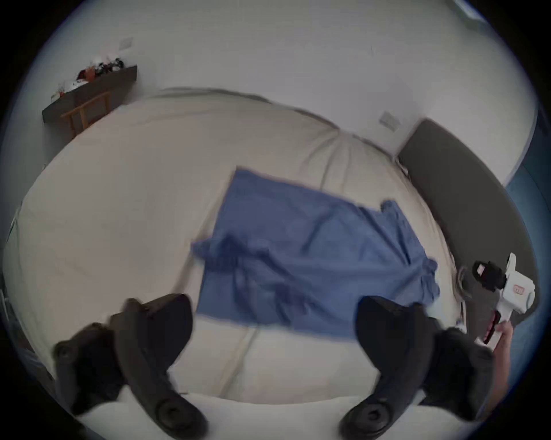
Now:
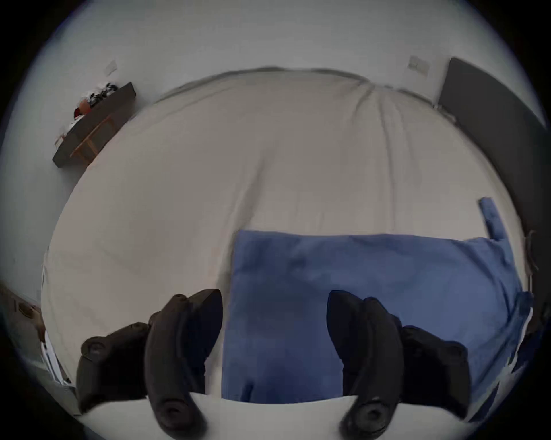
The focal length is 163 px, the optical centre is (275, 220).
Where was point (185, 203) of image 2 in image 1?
[176, 201]
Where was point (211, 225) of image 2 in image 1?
[192, 217]
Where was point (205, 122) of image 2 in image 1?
[193, 144]
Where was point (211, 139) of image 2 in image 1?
[196, 161]
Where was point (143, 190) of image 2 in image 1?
[142, 182]
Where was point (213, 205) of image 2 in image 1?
[194, 207]
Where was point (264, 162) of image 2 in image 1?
[227, 189]
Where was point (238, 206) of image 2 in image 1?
[209, 210]
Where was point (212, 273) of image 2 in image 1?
[190, 242]
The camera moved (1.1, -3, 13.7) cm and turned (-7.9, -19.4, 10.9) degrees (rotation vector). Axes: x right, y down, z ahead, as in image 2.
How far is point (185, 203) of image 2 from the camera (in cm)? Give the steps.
Same point in image 1: (176, 201)
Lens distortion: too large to triangulate
Estimated depth ≈ 17.4 cm
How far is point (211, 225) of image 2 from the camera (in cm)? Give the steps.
Same point in image 1: (192, 217)
Lens distortion: too large to triangulate
Estimated depth ≈ 15.5 cm
